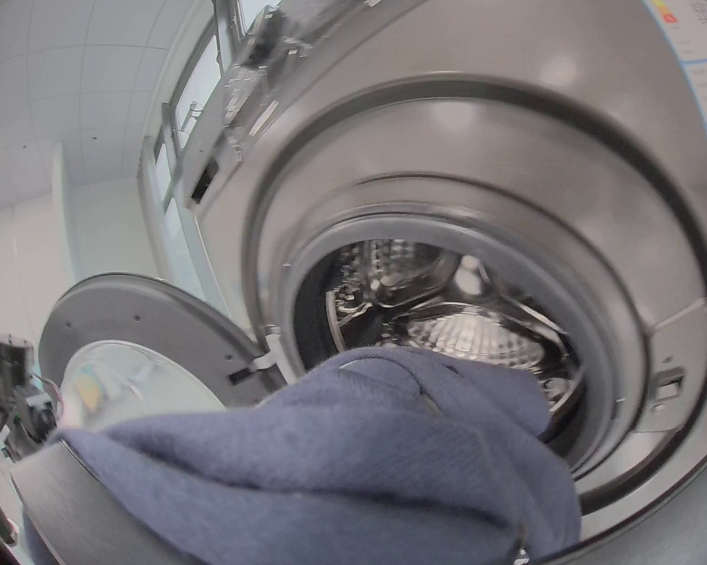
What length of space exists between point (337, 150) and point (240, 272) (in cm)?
20.5

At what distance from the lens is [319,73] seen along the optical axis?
123 mm

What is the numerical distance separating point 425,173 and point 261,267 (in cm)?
20.7

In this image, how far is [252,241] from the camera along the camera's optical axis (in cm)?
25.4

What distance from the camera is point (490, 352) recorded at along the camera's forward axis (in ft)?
1.396

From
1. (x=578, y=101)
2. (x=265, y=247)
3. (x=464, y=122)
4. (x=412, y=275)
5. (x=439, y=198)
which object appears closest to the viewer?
(x=578, y=101)

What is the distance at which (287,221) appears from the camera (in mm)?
211

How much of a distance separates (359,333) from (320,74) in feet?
1.431

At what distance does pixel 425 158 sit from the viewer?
11.8 cm

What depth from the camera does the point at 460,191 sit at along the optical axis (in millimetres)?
114

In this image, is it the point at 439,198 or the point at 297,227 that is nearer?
the point at 439,198

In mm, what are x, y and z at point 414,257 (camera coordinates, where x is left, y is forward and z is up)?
(-122, 467, 49)

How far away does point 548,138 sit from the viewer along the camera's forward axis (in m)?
0.074

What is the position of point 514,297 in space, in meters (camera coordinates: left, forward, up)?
(-0.282, 0.367, -0.033)

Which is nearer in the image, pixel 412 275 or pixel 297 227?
pixel 297 227

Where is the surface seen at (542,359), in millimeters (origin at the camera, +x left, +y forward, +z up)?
(-348, 359, -156)

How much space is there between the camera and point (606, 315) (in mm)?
83

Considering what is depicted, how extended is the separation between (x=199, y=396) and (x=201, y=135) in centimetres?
32.8

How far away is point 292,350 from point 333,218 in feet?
0.605

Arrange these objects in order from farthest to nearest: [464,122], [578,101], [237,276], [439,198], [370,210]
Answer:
[237,276] → [370,210] → [439,198] → [464,122] → [578,101]

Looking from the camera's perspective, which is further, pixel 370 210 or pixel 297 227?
pixel 297 227

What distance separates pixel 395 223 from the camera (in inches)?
5.45

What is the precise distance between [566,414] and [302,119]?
34.2 cm
